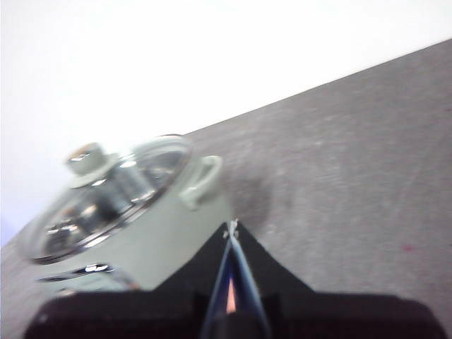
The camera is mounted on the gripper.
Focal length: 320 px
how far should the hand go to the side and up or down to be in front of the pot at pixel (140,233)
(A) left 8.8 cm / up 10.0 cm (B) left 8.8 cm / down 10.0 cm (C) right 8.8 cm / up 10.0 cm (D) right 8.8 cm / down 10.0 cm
B
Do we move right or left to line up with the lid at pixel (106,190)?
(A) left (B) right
A
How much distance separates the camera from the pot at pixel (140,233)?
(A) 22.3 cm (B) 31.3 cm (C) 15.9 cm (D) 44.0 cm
B
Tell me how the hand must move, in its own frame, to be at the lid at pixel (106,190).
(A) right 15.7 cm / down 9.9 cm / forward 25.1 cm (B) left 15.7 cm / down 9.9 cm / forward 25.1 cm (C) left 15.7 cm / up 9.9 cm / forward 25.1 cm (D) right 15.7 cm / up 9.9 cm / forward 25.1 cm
B
